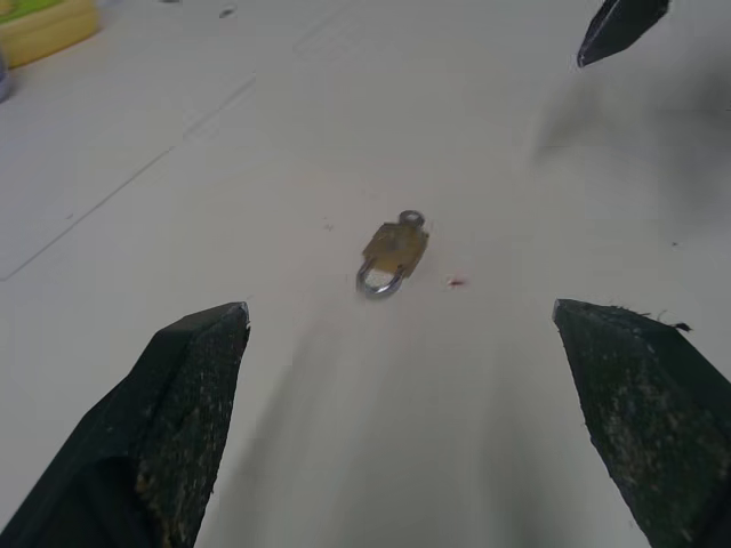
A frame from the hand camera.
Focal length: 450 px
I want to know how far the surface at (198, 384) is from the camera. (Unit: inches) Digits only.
2.9
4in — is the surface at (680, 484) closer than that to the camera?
Yes
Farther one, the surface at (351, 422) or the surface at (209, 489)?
surface at (351, 422)
